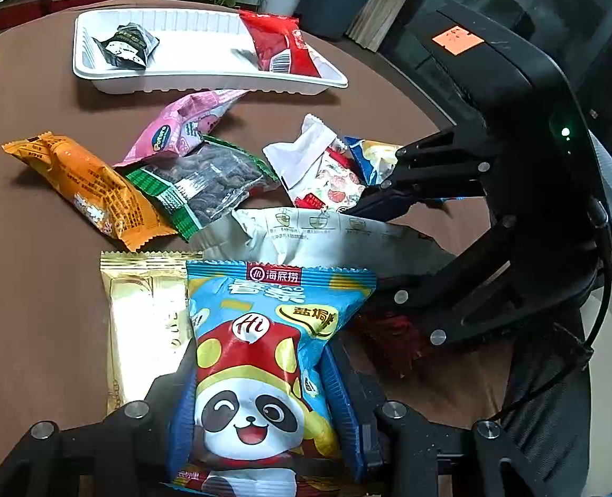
Between the gold pack near [142, 317] and the green-edged nut bag near [206, 185], the object deeper in the scene is the green-edged nut bag.
The direct distance between the pink bag near [179, 127] and the panda near [259, 349] works out to 16.9 cm.
Between the surface at [304, 220] and the strawberry-print bag near [322, 175], the one more in the foreground is the surface at [304, 220].
Of the panda near [259, 349] and the black packet near [127, 45], the shallower in depth is the panda.
Relative to the camera, the pink bag near [179, 127] sits at a depth of 20.2 cm.
Comparing how far the surface at [319, 88] and the orange bar near [90, 185] are from the camera, the nearer is the orange bar near [90, 185].
With the surface at [55, 88] set to zero depth, the surface at [439, 97] sits at 237.4 cm.
